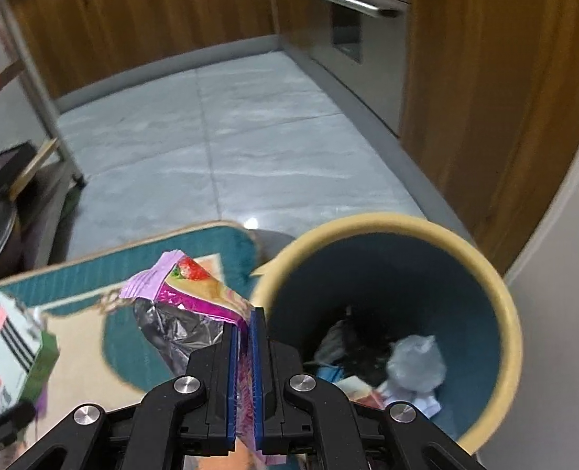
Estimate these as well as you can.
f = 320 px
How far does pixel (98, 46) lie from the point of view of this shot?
113.2 cm from the camera.

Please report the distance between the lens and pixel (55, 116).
About 126.2 cm.

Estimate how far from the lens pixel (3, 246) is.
About 40.9 cm.

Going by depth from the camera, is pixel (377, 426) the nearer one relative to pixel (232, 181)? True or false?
True

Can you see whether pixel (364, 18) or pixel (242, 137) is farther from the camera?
That's pixel (242, 137).

